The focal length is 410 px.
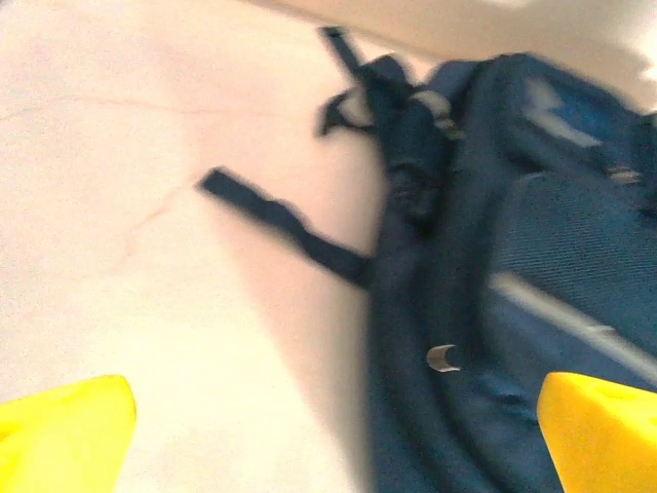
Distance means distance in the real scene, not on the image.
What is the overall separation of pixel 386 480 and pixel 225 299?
151mm

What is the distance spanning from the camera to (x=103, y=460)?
0.083m

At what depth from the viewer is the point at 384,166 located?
36.9 centimetres

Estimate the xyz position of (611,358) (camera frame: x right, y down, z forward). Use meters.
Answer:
(0.145, 0.058, 0.205)

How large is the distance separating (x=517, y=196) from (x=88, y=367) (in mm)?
276

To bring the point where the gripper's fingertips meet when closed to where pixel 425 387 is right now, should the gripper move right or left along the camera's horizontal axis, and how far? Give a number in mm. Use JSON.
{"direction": "right", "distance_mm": 50}

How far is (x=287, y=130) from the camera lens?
14.23 inches

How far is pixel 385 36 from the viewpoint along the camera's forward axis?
46.6cm

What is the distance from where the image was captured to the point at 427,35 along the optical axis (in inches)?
18.15

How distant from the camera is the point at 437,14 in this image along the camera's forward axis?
1.443ft

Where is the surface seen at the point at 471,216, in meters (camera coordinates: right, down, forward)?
(0.093, -0.019, 0.264)

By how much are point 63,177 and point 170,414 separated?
0.188m

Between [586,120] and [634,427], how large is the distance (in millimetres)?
346

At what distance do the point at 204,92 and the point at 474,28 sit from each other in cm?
30.6

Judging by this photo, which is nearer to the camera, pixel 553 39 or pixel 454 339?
pixel 454 339

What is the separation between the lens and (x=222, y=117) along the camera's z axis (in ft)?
1.151

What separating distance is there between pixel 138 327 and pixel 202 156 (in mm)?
144

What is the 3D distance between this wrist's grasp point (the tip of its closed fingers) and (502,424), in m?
0.146

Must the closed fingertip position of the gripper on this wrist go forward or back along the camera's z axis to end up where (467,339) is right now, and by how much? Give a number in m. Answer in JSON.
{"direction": "forward", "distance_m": 0.114}

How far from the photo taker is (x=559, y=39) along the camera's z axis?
44.3 cm

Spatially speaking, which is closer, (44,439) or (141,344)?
(44,439)

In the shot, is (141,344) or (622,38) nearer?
(141,344)

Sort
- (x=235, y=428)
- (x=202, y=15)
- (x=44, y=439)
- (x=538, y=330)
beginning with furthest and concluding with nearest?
(x=202, y=15)
(x=235, y=428)
(x=538, y=330)
(x=44, y=439)

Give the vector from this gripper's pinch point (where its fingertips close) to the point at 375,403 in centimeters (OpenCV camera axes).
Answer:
(2.5, 5.5, 13.7)

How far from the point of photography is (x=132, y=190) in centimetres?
30.1

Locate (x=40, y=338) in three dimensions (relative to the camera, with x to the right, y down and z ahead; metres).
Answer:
(-0.176, 0.056, 0.244)

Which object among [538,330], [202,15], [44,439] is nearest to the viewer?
[44,439]
